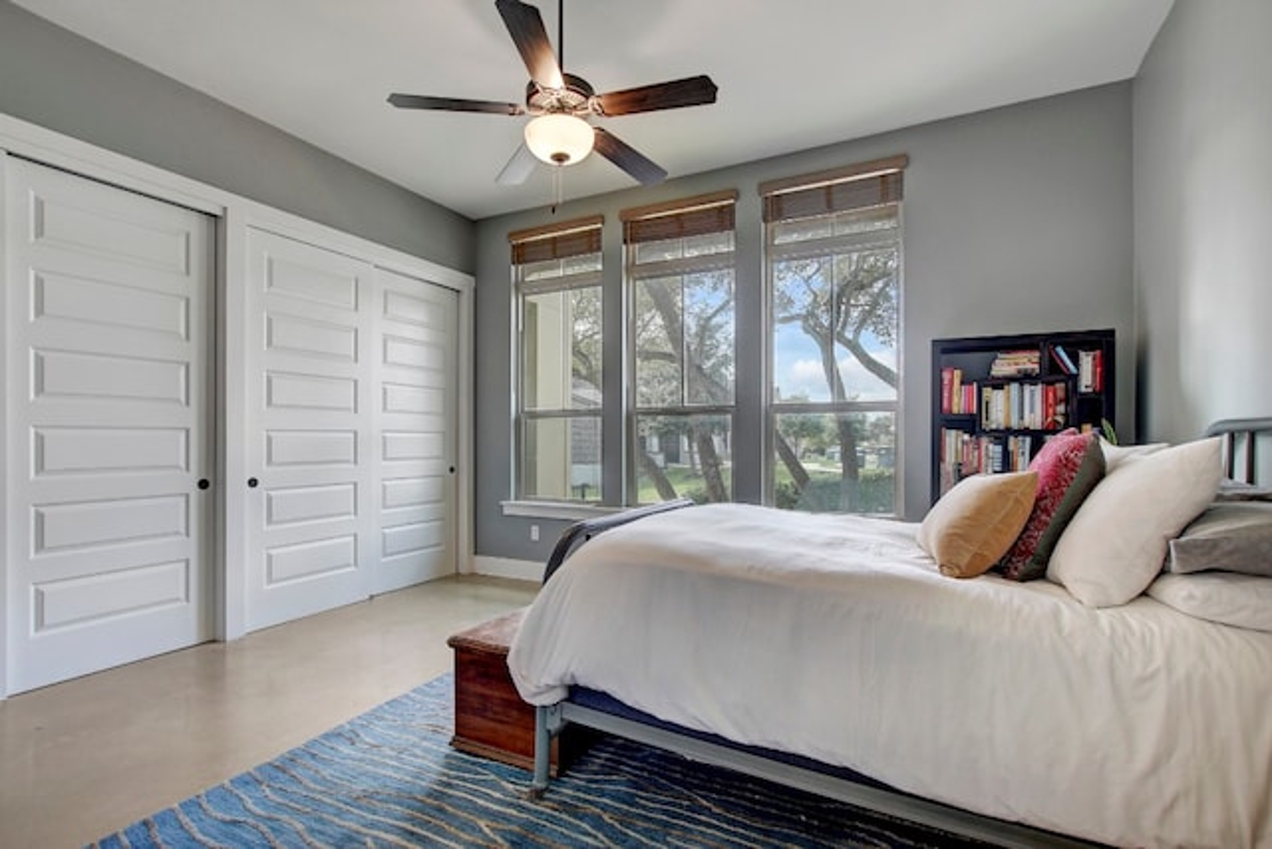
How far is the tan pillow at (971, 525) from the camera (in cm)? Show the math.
Edges: (1033, 472), (939, 571)
Actual span ≈ 36.1 cm
Apparent span = √((1033 - 939)² + (571 - 472)²) = 137 px
Focal length ≈ 600 px
Distance from the camera = focal length · actual span / apparent span = 600 · 36.1 / 137 = 158.1 cm
